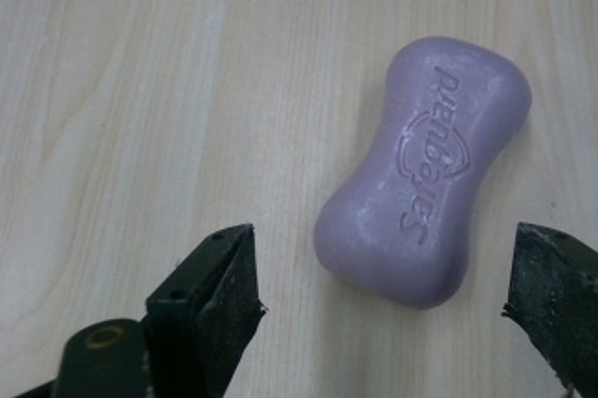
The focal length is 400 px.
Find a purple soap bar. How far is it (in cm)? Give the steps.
Location: (391, 228)
Edges: (373, 292), (470, 45)
Size in the image = sqrt((470 - 373)^2 + (292 - 45)^2) = 265 px
True size: about 8.8 cm
Distance from the camera = focal length * true size / size in the image = 400 * 8.8 / 265 = 13.3 cm
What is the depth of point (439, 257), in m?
0.120
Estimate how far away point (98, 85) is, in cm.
17.5
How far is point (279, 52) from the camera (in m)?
0.173
